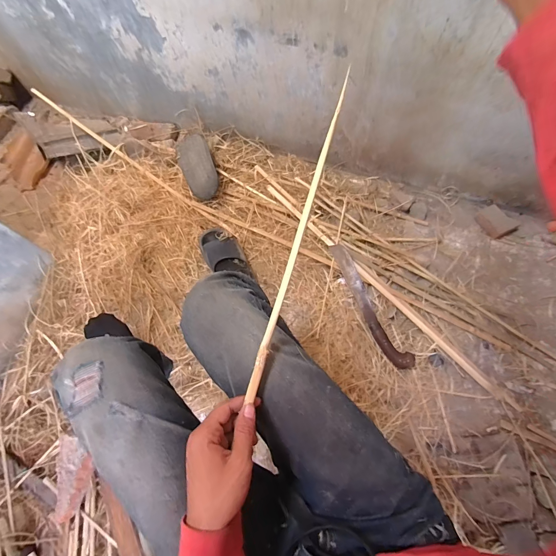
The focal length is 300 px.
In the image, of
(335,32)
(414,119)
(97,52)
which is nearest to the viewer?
(335,32)

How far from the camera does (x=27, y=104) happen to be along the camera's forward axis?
1.377 meters

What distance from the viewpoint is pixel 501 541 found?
68.2 cm

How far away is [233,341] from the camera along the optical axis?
0.389 metres

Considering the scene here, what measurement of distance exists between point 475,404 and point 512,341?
20.9cm

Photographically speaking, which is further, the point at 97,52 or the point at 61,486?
the point at 97,52

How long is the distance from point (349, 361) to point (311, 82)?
0.816m

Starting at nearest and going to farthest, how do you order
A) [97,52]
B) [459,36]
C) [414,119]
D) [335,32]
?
[459,36], [335,32], [414,119], [97,52]

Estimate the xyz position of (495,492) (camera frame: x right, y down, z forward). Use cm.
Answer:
(51.4, 50.7, 71.5)

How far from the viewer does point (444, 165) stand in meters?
0.982

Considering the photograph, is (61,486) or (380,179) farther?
(380,179)

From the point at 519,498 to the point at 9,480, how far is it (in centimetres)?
125.1

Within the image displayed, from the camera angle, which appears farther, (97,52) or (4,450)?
(97,52)

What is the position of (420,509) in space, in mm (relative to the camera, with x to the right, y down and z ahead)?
(197, 321, 419)

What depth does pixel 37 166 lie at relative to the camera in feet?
3.943

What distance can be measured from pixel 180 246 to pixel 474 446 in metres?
0.999

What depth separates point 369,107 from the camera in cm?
89.5

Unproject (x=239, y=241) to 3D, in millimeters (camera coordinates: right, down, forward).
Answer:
(-127, -119, 992)

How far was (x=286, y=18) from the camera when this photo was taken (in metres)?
0.774

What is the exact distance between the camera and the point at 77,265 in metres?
0.945

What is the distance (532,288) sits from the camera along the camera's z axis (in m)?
0.917

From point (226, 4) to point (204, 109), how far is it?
0.365 metres

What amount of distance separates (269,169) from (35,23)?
36.84 inches
